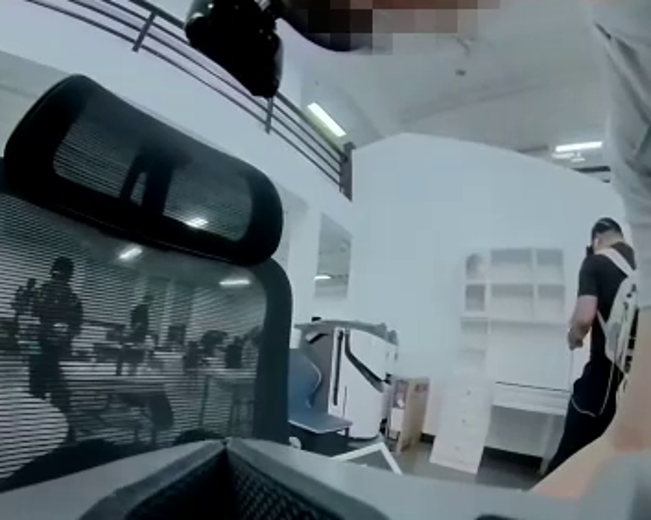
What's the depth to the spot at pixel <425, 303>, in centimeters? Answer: It's roughly 279.7 cm from the lens.
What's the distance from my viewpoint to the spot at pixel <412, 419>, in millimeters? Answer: 2143 mm from the camera.
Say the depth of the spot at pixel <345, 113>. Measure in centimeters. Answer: It's about 504.2 cm away.
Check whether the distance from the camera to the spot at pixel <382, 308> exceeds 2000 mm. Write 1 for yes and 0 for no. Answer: 1
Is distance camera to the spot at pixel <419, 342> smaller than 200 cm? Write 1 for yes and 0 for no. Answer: 0
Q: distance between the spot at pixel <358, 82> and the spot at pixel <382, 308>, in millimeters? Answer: Around 3940 mm.
